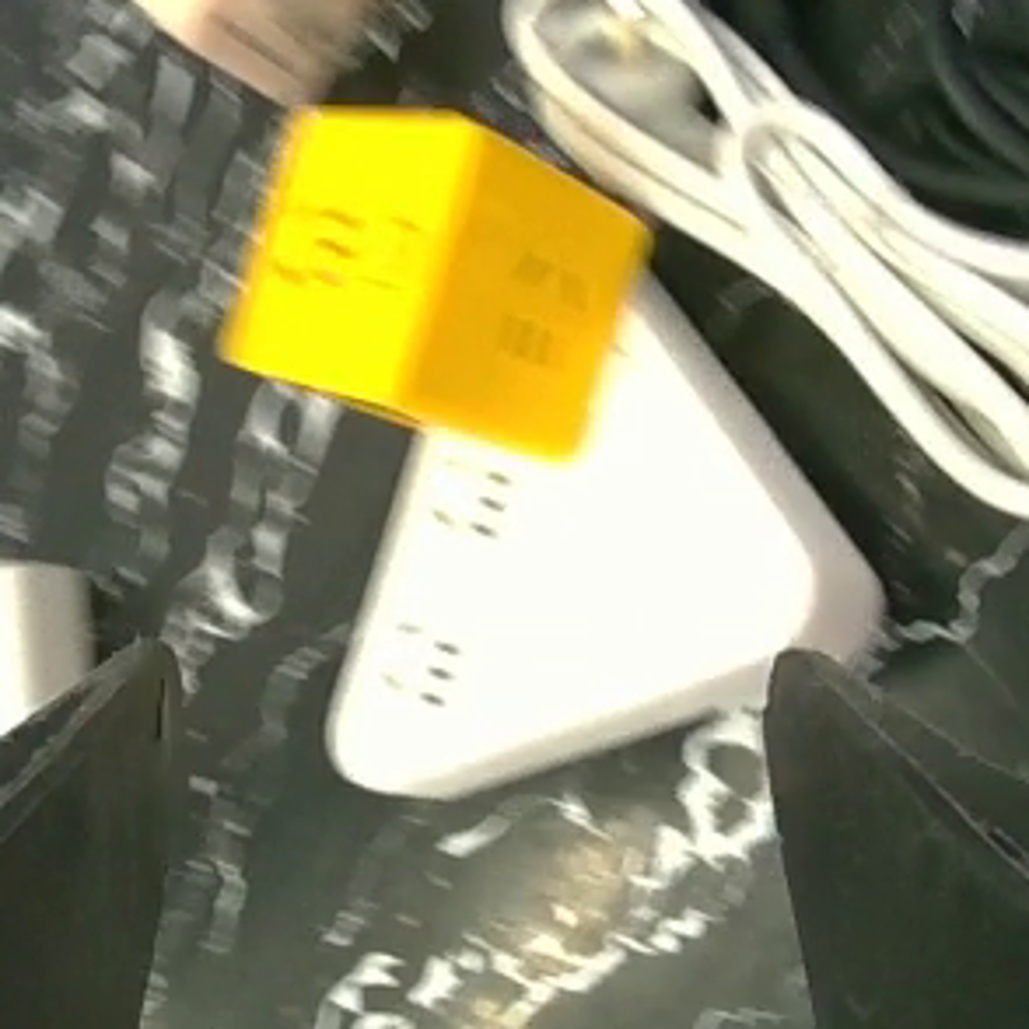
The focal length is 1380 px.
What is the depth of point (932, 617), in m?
0.304
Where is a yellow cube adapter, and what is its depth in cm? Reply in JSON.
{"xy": [432, 281], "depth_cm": 26.6}
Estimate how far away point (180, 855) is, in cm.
40.0
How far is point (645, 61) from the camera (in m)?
0.326
